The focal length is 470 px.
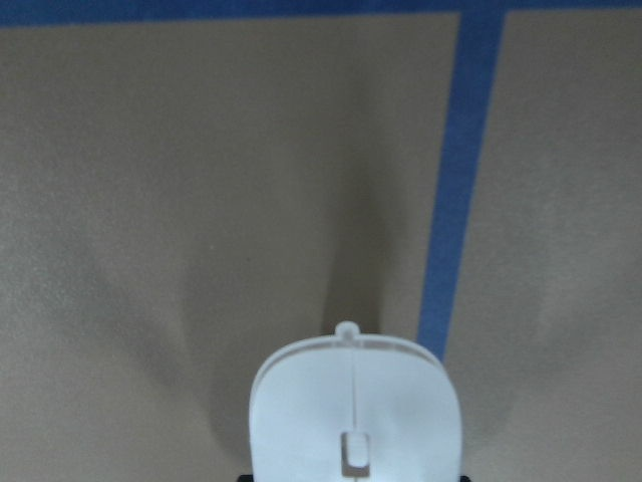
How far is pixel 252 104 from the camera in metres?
0.11

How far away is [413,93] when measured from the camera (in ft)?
0.36

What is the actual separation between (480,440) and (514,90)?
13.4 cm

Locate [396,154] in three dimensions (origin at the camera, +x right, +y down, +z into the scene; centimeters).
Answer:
(1.9, -2.3, 11.9)

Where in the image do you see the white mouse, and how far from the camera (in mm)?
[357,422], 125 mm

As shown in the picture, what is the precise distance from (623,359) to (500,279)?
6.1cm

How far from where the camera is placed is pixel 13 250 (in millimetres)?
131

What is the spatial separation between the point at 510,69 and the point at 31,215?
128 mm

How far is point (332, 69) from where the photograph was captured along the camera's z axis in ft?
0.35

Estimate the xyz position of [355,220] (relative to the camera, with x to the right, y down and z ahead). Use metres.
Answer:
(0.010, -0.006, 0.129)

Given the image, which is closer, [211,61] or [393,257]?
[211,61]

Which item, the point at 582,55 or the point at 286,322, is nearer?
the point at 582,55

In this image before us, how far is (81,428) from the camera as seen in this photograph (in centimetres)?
17.2

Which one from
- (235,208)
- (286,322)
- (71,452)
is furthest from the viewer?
(71,452)

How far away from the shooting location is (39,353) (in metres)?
0.15

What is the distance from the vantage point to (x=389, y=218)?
0.13 metres

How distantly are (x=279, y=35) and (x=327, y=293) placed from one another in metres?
0.07

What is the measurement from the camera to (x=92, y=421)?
0.559ft
